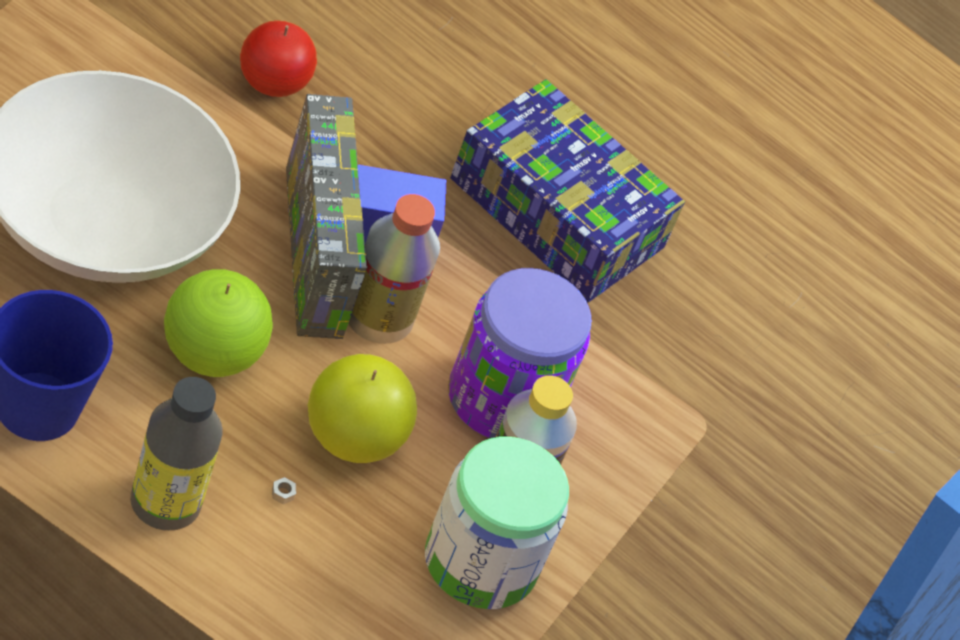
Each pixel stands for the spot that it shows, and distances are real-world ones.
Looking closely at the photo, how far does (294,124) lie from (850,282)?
0.47 meters

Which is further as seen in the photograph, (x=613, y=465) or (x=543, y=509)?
(x=613, y=465)

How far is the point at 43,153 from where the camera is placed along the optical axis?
2.36 m

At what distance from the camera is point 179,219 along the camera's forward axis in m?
2.36

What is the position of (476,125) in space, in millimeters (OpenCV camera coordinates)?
(-3, -155, 2421)

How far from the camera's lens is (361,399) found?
2.22 meters

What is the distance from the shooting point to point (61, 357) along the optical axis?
2235 mm

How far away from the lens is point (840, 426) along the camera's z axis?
2.40 meters

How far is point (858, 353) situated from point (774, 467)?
14.7cm

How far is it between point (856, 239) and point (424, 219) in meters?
0.45

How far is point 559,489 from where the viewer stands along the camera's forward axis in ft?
7.10

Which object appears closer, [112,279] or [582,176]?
[112,279]

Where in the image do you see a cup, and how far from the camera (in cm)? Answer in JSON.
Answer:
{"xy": [49, 361], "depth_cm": 224.0}

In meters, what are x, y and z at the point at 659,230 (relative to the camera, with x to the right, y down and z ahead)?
(0.143, -0.072, 2.427)

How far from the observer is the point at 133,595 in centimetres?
305.0

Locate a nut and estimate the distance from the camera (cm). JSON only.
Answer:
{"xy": [284, 485], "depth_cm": 223.9}

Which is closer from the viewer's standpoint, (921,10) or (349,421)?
(349,421)

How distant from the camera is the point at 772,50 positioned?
103.91 inches

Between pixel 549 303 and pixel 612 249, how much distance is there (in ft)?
0.45
